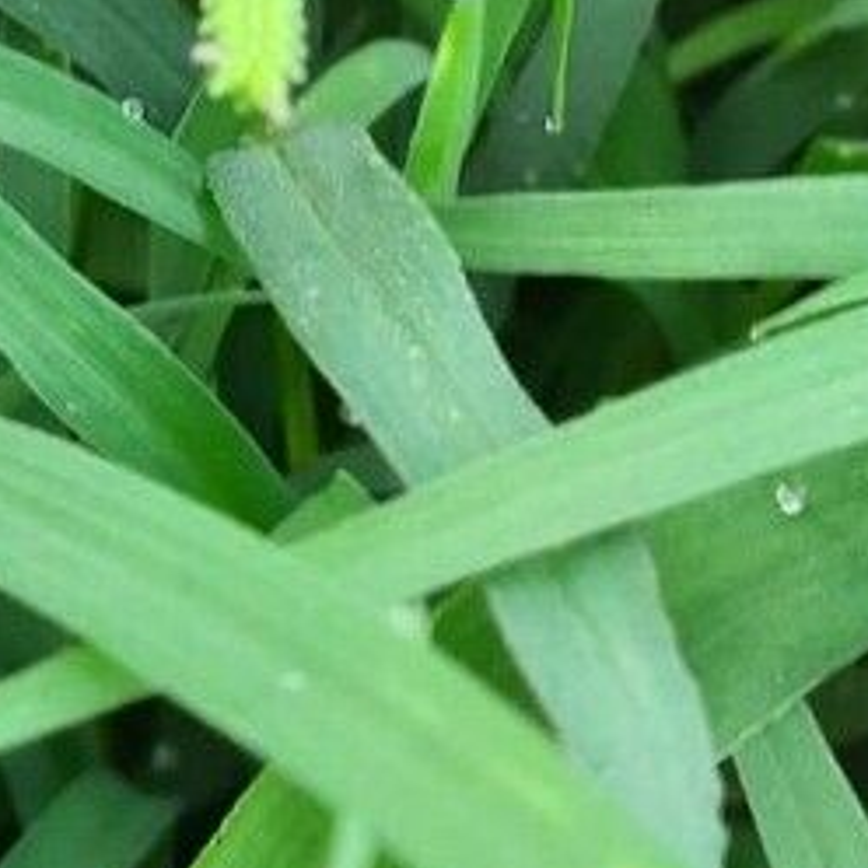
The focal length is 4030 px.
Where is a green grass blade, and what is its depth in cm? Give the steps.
Pixel: (449, 418)
Endpoints: (281, 152), (722, 852)
Size in the image = sqrt((722 - 281)^2 + (852 - 152)^2) = 827 px
Real size ≈ 4.2 cm
Depth = focal length * real size / size in the image = 4030 * 4.2 / 827 = 20.5 cm
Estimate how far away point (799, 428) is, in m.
0.200
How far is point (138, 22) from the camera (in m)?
0.239
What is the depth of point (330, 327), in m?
0.210
